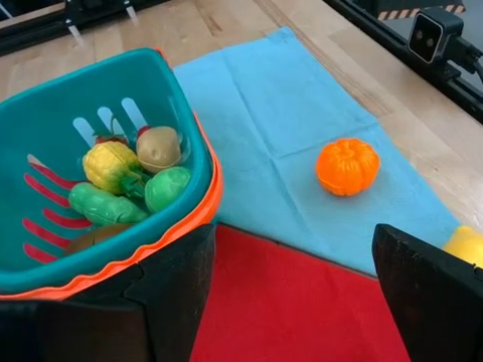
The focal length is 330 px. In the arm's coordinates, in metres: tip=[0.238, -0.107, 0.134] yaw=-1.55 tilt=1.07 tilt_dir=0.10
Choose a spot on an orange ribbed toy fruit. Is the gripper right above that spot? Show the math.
Orange ribbed toy fruit: pixel (347, 169)
Where the gripper would land: (315, 351)
Gap right in the picture ≈ 0.040 m
Gap up in the picture ≈ 0.125 m
Picture right, in the arm's axes = (cos(yaw), sin(yaw)) = (cos(-1.55), sin(-1.55)) = (0.021, -1.000)
Picture up, in the arm's axes = (-sin(yaw), cos(yaw)) = (1.000, 0.021)
Move = gap right · picture right + gap up · picture up = 0.040 · (0.021, -1.000) + 0.125 · (1.000, 0.021) = (0.126, -0.037) m
Goal = tip + move = (0.238, -0.107) + (0.126, -0.037) = (0.364, -0.144) m
Length of the move = √(0.126² + (-0.037)²) = 0.131 m
Lined up (within 0.02 m)? 0.131 ≥ 0.02, so no
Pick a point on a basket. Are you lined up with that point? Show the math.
Basket: pixel (20, 224)
Where the gripper would land: (315, 351)
Gap right in the picture ≈ -0.213 m
Gap up in the picture ≈ 0.081 m
Picture right, in the arm's axes = (cos(yaw), sin(yaw)) = (cos(-1.55), sin(-1.55)) = (0.021, -1.000)
Picture up, in the arm's axes = (-sin(yaw), cos(yaw)) = (1.000, 0.021)
Move = gap right · picture right + gap up · picture up = -0.213 · (0.021, -1.000) + 0.081 · (1.000, 0.021) = (0.077, 0.215) m
Goal = tip + move = (0.238, -0.107) + (0.077, 0.215) = (0.315, 0.108) m
Length of the move = √(0.077² + 0.215²) = 0.228 m
Lined up (within 0.02 m)? 0.228 ≥ 0.02, so no
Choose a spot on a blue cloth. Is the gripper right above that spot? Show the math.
Blue cloth: pixel (271, 104)
Where the gripper would land: (315, 351)
Gap right in the picture ≈ -0.025 m
Gap up in the picture ≈ 0.267 m
Picture right, in the arm's axes = (cos(yaw), sin(yaw)) = (cos(-1.55), sin(-1.55)) = (0.021, -1.000)
Picture up, in the arm's axes = (-sin(yaw), cos(yaw)) = (1.000, 0.021)
Move = gap right · picture right + gap up · picture up = -0.025 · (0.021, -1.000) + 0.267 · (1.000, 0.021) = (0.266, 0.031) m
Goal = tip + move = (0.238, -0.107) + (0.266, 0.031) = (0.504, -0.076) m
Length of the move = √(0.266² + 0.031²) = 0.268 m
Lined up (within 0.02 m)? 0.268 ≥ 0.02, so no
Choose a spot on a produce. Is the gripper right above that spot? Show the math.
Produce: pixel (166, 185)
Where the gripper would land: (315, 351)
Gap right in the picture ≈ -0.108 m
Gap up in the picture ≈ 0.116 m
Picture right, in the arm's axes = (cos(yaw), sin(yaw)) = (cos(-1.55), sin(-1.55)) = (0.021, -1.000)
Picture up, in the arm's axes = (-sin(yaw), cos(yaw)) = (1.000, 0.021)
Move = gap right · picture right + gap up · picture up = -0.108 · (0.021, -1.000) + 0.116 · (1.000, 0.021) = (0.114, 0.110) m
Goal = tip + move = (0.238, -0.107) + (0.114, 0.110) = (0.352, 0.003) m
Length of the move = √(0.114² + 0.110²) = 0.158 m
Lined up (within 0.02 m)? 0.158 ≥ 0.02, so no
